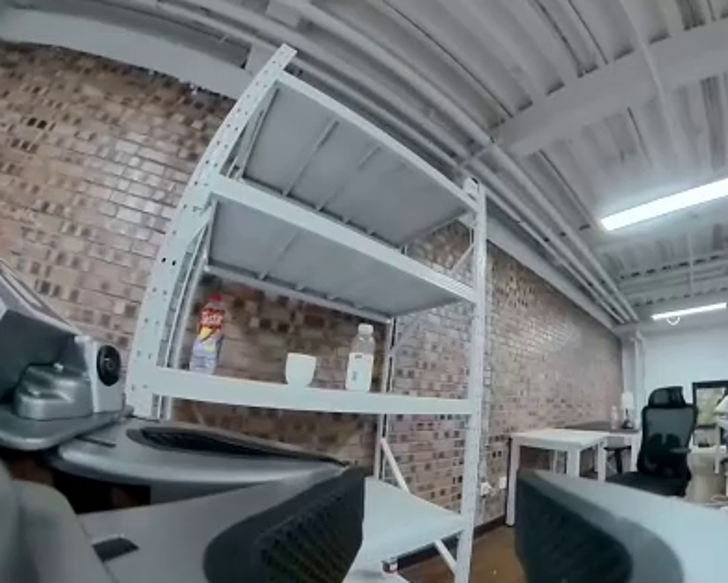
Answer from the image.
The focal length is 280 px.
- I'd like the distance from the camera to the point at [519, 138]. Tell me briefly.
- About 147 cm.
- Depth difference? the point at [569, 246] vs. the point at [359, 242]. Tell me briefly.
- Something like 154 cm.
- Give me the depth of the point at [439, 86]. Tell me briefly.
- Estimated at 155 cm.
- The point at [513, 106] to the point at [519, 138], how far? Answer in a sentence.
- It comes to 26 cm.
